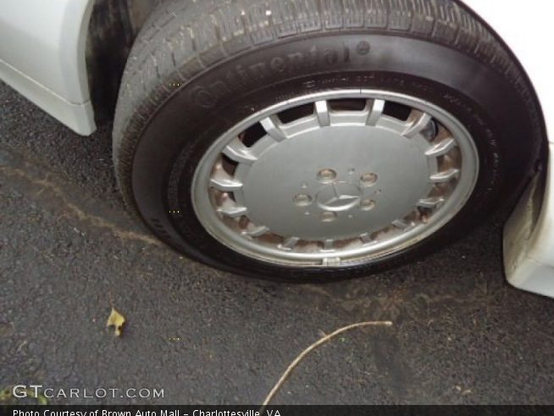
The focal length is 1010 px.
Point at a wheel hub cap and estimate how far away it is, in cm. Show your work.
Pixel: (335, 179)
Edges: (195, 199), (477, 156)
Size in the image = sqrt((477 - 195)^2 + (199 - 156)^2) = 285 px
Actual size ≈ 44.5 cm
Distance from the camera = focal length * actual size / size in the image = 1010 * 44.5 / 285 = 157.7 cm
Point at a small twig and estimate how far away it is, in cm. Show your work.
Pixel: (310, 349)
Edges: (259, 408), (388, 320)
Size in the image = sqrt((388 - 259)^2 + (408 - 320)^2) = 156 px
Actual size ≈ 26.8 cm
Distance from the camera = focal length * actual size / size in the image = 1010 * 26.8 / 156 = 173.5 cm
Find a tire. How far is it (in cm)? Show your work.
Pixel: (303, 56)
Edges: (117, 107), (537, 110)
Size in the image = sqrt((537 - 117)^2 + (110 - 107)^2) = 420 px
Actual size ≈ 59.3 cm
Distance from the camera = focal length * actual size / size in the image = 1010 * 59.3 / 420 = 142.6 cm
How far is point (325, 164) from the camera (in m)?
1.540
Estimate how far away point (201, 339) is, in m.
1.757
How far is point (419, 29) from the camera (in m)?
1.387
